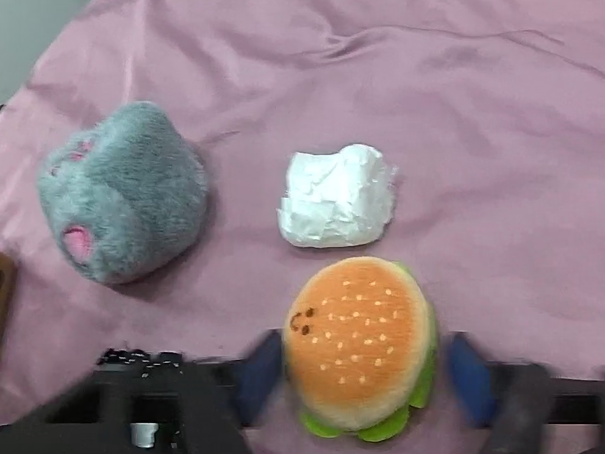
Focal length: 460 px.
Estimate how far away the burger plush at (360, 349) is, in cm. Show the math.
Physical span ≈ 4.4 cm
Opposite edges: (284, 349), (436, 349)
Span in pixels = 436 − 284 = 152 px
Distance from the camera = focal length × physical span / span in pixels = 460 × 4.4 / 152 = 13.3 cm
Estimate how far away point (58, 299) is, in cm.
21.5
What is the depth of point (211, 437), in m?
0.064
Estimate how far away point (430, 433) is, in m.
0.145
